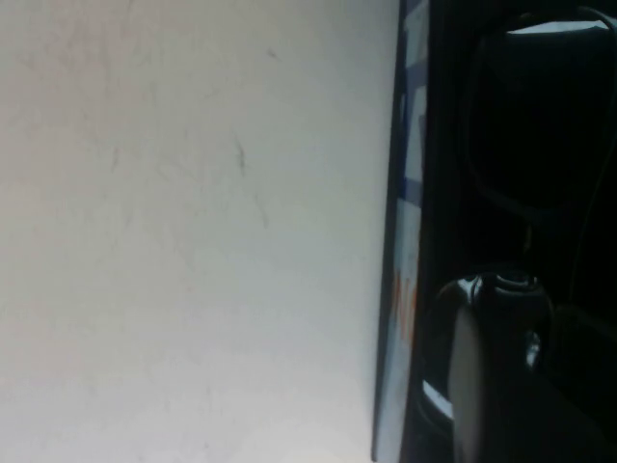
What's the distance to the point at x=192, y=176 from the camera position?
20.1 centimeters.
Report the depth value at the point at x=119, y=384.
21.0 centimeters.
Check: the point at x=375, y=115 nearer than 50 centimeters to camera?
Yes.
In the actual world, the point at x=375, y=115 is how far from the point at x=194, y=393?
11.7 centimeters.
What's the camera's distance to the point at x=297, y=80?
19.7 centimeters.
